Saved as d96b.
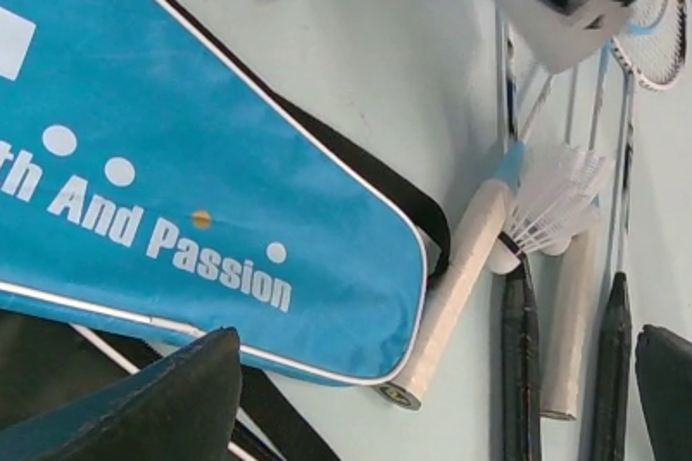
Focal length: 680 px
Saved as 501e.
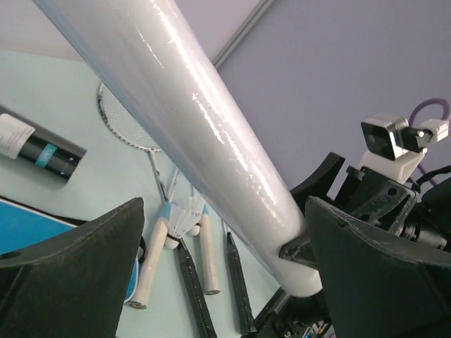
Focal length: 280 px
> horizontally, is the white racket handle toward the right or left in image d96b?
right
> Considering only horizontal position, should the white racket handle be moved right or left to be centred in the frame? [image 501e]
right
